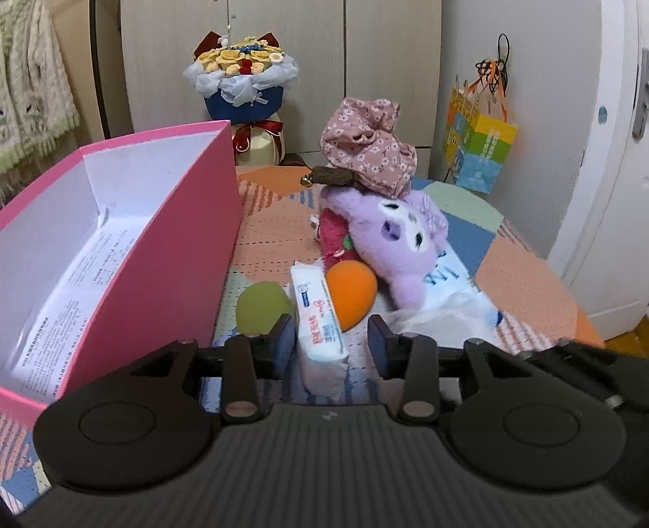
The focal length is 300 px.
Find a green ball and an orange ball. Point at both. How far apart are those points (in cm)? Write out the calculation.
Green ball: at (262, 303), depth ~ 18.7 cm
Orange ball: at (351, 293), depth ~ 20.4 cm
Gap across the image ~ 5.8 cm
Depth gap = 20.4 - 18.7 = 1.7 cm
Straight-line distance = sqrt(gap across the image**2 + depth gap**2) = sqrt(5.8**2 + 1.7**2) = 6.0 cm
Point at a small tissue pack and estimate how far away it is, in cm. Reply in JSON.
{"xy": [319, 321], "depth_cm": 16.9}
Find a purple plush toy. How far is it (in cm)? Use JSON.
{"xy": [396, 248], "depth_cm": 20.4}
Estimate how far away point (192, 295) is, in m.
0.17
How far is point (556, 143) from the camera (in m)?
0.47
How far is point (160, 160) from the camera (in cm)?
28.1
